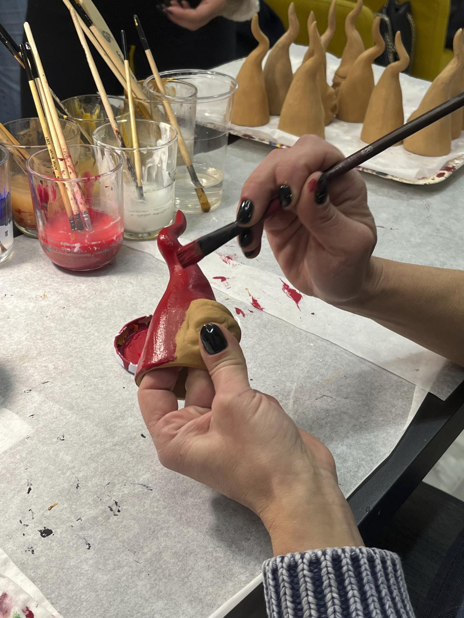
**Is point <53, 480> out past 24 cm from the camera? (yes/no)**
Yes.

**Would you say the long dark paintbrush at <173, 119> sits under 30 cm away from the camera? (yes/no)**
No.

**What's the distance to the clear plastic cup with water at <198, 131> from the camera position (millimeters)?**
783 mm.

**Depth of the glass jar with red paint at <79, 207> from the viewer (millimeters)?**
673 mm.

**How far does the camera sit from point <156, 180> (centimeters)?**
72.5 cm.

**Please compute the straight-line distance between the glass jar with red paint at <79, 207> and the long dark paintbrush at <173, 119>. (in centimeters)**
13.1 cm.

